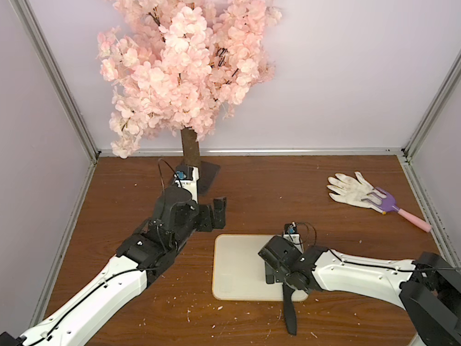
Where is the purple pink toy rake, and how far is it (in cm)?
(388, 205), 106.5 cm
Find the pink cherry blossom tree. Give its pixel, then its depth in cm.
(175, 83), 65.9 cm
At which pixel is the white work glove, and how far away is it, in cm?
(344, 188), 112.3 cm
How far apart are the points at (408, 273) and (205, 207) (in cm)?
38.5
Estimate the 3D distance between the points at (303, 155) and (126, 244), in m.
0.799
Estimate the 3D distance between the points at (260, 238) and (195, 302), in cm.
26.5
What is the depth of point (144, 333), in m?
0.837
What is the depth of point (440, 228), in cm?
108.3
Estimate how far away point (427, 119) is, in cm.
112.3
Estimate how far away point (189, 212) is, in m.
0.611
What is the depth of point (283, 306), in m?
0.864
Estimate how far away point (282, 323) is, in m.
0.845
